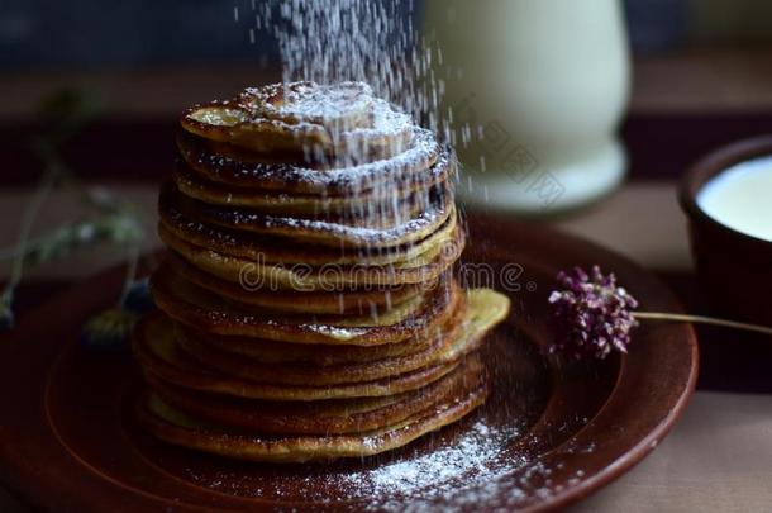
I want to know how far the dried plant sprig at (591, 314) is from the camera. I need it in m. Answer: ~0.502m
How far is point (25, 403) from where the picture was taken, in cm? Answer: ~49.9cm
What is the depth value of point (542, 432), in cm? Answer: ~48.7cm
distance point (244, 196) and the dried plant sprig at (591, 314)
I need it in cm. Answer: ~11.7cm
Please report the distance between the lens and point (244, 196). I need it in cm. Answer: ~45.9cm
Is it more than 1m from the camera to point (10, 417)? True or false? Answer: false
